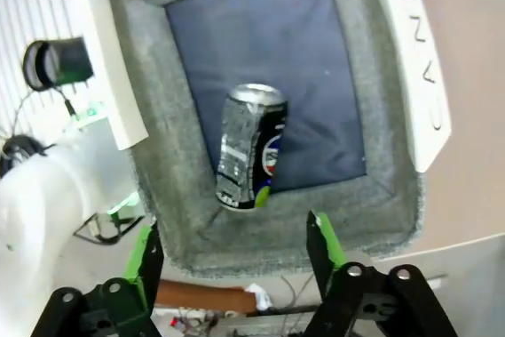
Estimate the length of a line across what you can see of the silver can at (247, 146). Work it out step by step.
True size ≈ 5.3 cm
Edges: (222, 141), (277, 153)
Size in the image = sqrt((277 - 222)^2 + (153 - 141)^2) = 56 px
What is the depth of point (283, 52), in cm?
29.2
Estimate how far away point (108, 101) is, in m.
0.241
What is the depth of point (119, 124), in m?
0.245
